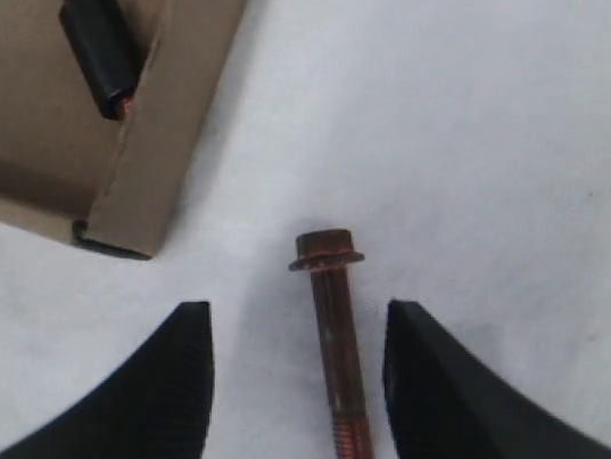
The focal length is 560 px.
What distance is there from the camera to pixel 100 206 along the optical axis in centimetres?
11.6

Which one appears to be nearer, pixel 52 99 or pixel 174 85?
pixel 174 85

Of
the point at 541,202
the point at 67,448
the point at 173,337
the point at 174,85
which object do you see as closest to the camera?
the point at 67,448

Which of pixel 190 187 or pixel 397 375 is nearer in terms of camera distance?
pixel 397 375

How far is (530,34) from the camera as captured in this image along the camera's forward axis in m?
0.167

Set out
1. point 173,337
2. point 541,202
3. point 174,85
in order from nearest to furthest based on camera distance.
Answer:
point 173,337 < point 174,85 < point 541,202

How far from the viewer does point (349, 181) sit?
0.543ft

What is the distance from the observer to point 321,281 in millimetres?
152

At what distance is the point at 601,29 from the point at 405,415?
5.15 inches

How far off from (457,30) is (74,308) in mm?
141

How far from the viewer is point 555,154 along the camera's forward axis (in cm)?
16.3

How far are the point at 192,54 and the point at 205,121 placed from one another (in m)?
0.033

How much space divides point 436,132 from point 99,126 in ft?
0.334

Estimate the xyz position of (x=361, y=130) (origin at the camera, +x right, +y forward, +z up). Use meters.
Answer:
(0.017, 0.167, 0.030)

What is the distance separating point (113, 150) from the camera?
0.553 feet

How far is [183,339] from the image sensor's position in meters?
0.098

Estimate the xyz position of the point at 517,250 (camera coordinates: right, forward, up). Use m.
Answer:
(0.059, 0.161, -0.006)

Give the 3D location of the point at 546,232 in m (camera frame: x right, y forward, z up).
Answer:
(0.068, 0.161, -0.001)

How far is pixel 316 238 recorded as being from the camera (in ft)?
0.492

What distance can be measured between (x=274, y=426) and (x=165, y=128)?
0.086 meters

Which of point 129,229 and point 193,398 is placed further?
point 129,229

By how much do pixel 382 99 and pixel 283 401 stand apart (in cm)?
9.2

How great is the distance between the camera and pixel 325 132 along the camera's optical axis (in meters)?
0.167
